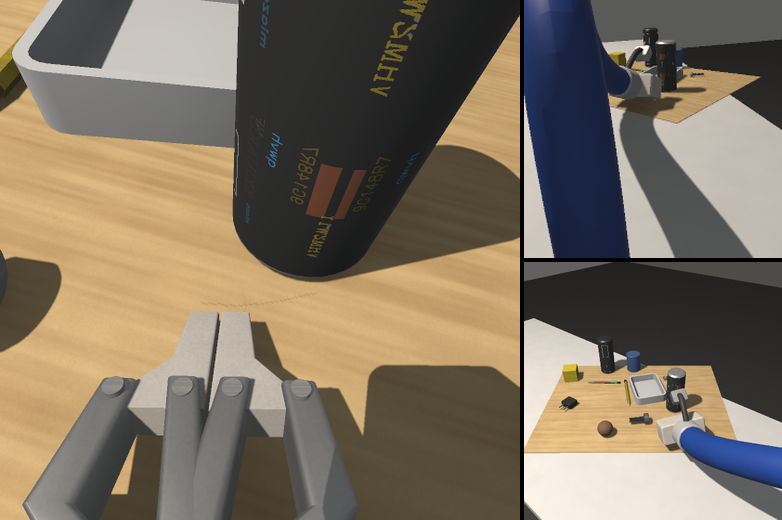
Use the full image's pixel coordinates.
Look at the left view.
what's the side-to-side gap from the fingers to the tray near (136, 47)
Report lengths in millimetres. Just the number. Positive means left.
53
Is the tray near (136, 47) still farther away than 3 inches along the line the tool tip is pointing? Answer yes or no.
yes
